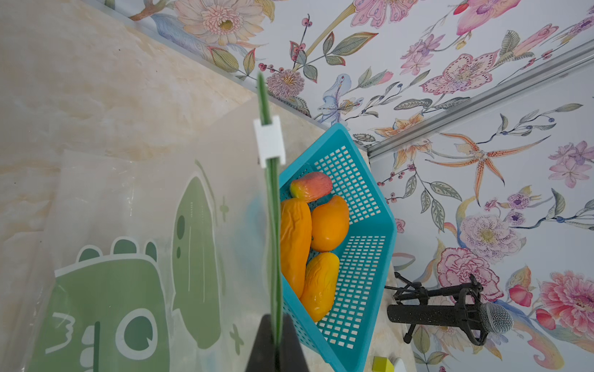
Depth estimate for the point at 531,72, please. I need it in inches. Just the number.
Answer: 25.6
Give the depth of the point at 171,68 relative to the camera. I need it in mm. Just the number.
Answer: 371
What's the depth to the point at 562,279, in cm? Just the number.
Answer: 57.8
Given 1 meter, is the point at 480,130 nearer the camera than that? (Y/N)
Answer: Y
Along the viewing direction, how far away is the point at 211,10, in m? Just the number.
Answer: 0.380
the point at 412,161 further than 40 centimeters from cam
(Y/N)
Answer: Y
